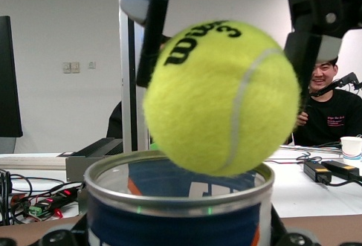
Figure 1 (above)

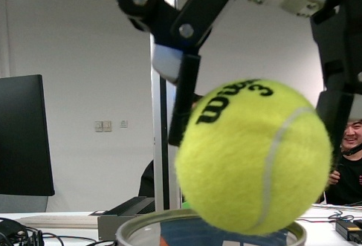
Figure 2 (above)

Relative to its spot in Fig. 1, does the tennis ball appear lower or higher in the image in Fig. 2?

Lower

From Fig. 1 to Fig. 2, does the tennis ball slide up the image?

No

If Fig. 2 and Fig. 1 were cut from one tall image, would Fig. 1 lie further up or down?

Down

